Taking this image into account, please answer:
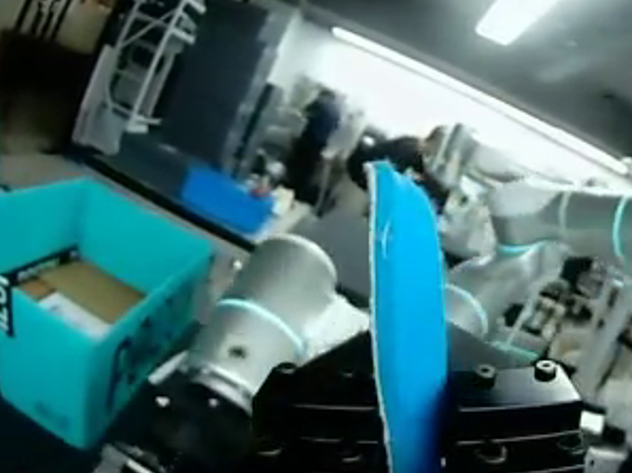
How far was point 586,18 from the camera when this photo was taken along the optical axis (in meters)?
2.637

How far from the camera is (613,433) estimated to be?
1714 mm

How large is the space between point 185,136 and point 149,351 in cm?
146.5

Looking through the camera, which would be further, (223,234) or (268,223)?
(268,223)

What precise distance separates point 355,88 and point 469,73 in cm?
117.8

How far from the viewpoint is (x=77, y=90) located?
3820mm

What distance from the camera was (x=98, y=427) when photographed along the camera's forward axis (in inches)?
17.68

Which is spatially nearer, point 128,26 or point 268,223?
point 268,223

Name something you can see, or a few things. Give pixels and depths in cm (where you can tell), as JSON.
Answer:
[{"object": "upright insole", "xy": [408, 412]}, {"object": "shoebox", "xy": [66, 306], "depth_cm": 65.0}]

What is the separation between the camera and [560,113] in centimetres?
394.1

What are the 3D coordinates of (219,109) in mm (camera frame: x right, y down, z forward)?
(-428, -525, 1842)

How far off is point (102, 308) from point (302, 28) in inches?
172.16

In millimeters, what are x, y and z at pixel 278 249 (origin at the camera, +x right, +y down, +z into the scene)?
(-38, 14, 463)

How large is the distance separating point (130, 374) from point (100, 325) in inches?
6.71

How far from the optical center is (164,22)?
346.6cm

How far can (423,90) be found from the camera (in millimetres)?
4242

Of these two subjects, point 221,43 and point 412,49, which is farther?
point 412,49

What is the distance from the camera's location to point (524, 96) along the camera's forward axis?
157.13 inches
